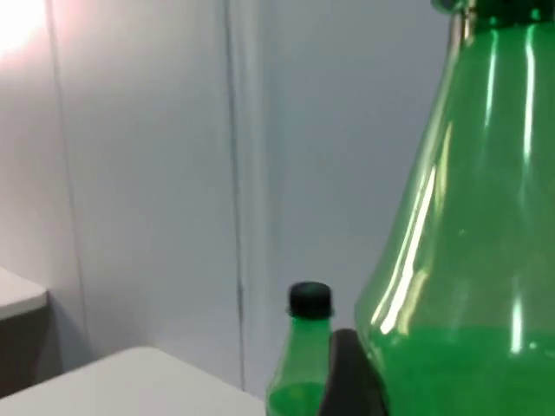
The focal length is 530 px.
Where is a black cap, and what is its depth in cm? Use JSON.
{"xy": [309, 296], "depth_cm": 33.0}
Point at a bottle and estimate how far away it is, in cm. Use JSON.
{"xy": [296, 390], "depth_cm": 33.4}
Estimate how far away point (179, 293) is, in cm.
71.8
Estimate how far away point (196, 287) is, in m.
0.69
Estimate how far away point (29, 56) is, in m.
0.87
